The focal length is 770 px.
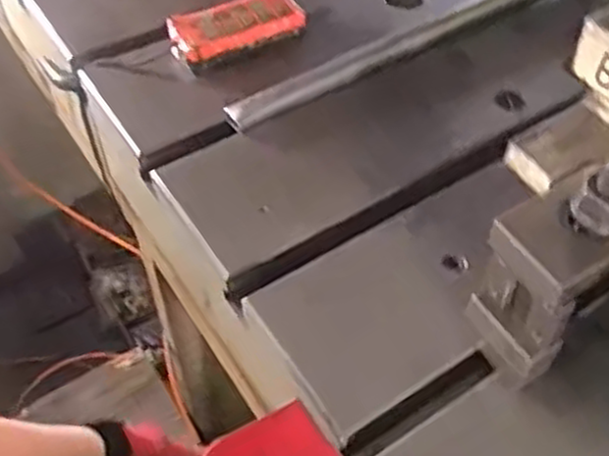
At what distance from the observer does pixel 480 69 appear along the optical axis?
38.14 inches

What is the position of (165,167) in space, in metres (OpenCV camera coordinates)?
(-0.154, -0.069, 0.884)

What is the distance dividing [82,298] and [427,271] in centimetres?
169.0

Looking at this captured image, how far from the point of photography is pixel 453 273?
0.822 m

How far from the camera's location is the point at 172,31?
981mm

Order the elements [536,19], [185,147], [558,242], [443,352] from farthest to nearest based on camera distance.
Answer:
[536,19] > [185,147] > [443,352] > [558,242]

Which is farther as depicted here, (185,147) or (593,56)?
(185,147)

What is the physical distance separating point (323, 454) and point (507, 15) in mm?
723

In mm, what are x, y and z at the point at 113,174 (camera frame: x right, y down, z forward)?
(-258, -75, 1083)

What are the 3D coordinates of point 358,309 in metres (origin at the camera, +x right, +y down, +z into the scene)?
(0.059, 0.088, 0.840)

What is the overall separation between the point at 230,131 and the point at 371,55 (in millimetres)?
207

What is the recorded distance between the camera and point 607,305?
2.497 feet

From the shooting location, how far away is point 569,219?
0.627 m

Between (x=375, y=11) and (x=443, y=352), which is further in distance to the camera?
(x=375, y=11)

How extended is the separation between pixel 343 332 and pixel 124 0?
677mm

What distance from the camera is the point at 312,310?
84.9 cm

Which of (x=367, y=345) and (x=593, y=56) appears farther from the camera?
(x=367, y=345)

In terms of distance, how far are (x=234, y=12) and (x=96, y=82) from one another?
0.645ft

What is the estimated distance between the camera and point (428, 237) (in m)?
0.827

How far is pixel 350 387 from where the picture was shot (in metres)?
0.852

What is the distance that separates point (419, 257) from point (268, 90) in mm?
282

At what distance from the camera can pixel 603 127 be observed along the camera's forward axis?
2.354 ft

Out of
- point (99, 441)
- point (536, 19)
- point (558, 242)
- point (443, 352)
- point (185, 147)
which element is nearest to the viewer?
point (99, 441)
